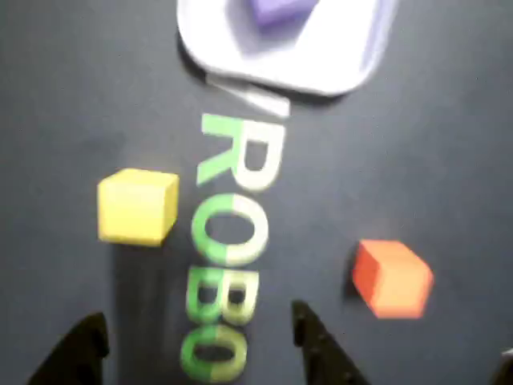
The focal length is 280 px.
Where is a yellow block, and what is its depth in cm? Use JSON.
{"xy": [136, 204], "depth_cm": 11.2}
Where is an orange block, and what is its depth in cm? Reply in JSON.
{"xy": [391, 278], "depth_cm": 12.7}
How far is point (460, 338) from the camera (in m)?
0.179
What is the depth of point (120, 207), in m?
0.112
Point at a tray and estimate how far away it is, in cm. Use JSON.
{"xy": [337, 72], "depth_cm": 12.1}
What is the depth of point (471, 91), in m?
0.129
